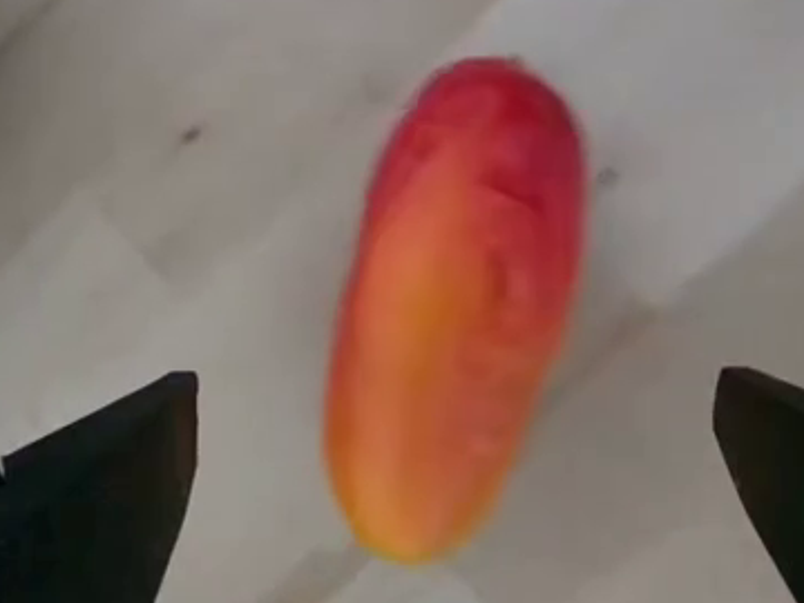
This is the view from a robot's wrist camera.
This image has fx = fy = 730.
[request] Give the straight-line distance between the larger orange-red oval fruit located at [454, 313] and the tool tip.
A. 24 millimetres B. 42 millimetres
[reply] B
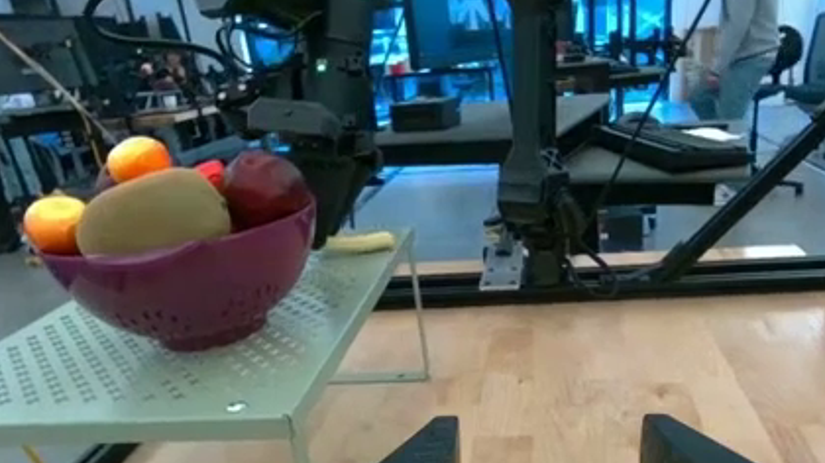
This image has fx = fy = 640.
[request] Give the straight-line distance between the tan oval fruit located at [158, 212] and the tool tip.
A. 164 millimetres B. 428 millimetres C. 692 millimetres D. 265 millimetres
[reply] D
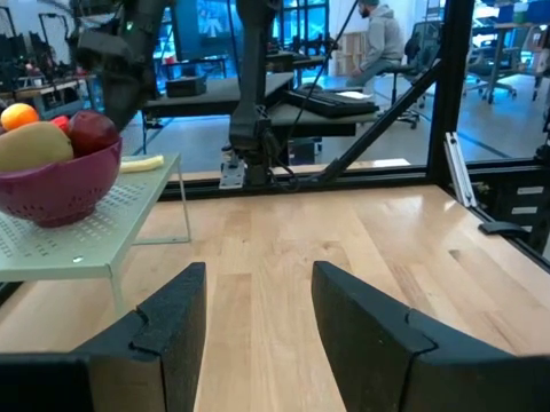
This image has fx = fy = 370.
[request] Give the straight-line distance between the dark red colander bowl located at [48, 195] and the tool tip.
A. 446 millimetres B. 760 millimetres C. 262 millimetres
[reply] C
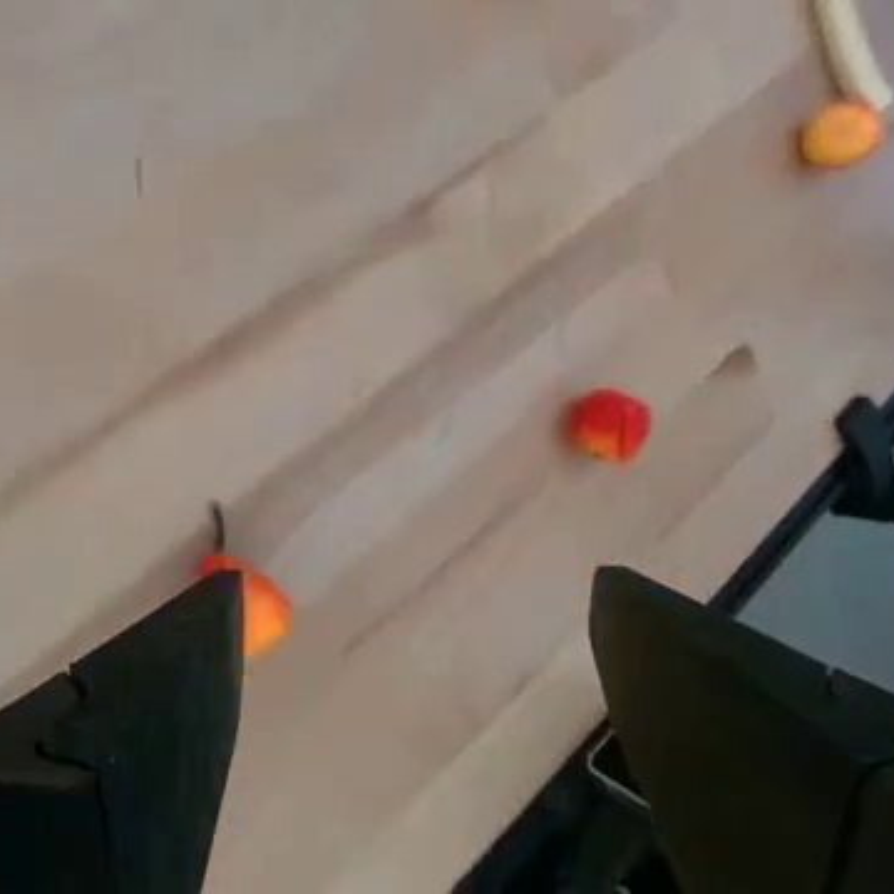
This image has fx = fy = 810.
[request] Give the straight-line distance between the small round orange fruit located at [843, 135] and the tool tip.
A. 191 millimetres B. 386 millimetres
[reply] B
